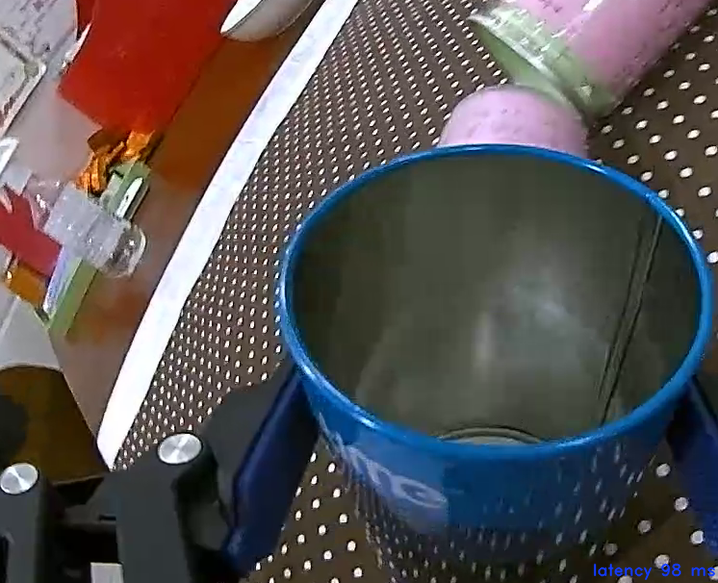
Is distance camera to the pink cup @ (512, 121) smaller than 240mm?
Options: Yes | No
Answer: Yes
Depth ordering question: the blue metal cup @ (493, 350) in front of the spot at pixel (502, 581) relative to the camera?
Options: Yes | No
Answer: No
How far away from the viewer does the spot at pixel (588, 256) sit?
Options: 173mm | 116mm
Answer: 116mm
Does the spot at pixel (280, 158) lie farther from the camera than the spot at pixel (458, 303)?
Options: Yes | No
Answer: Yes
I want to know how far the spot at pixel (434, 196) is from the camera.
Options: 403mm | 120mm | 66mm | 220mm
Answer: 120mm
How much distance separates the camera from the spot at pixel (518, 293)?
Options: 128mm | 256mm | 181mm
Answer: 128mm
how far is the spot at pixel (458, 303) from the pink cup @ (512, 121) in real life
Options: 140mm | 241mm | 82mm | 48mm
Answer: 82mm
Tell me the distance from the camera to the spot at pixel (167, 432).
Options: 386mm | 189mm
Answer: 386mm
